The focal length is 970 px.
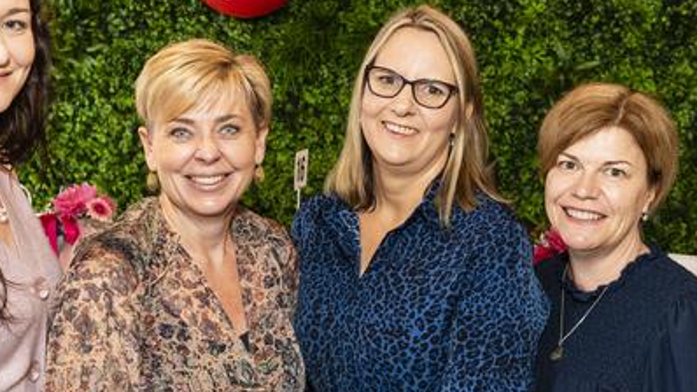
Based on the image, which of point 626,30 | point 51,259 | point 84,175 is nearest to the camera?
point 51,259

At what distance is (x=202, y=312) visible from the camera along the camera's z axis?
1.87 meters

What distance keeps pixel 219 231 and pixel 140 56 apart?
6.55 feet

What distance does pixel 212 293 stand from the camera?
1902mm

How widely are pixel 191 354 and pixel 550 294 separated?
777mm

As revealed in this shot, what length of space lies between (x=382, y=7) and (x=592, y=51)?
781 mm

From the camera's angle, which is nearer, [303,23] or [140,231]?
[140,231]

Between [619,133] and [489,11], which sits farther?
[489,11]

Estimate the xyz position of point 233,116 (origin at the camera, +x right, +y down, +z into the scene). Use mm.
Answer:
(-227, -158, 1932)

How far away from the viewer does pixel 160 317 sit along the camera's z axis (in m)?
1.83

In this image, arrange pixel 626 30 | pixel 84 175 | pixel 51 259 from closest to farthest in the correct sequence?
pixel 51 259, pixel 626 30, pixel 84 175

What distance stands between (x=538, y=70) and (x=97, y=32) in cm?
173

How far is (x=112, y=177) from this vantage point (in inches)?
155

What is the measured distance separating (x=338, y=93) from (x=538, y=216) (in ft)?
2.87

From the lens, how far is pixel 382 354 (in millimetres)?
1891

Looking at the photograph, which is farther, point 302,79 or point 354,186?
point 302,79

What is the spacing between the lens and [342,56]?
360 cm

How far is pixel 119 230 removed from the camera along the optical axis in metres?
1.89

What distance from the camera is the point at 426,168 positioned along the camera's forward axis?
208cm

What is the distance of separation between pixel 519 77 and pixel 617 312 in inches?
66.6

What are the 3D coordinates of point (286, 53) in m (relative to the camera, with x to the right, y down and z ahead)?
(-0.23, -0.53, 3.61)

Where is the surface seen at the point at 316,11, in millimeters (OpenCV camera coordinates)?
(-119, -683, 3571)

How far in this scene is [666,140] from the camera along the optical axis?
1.92m
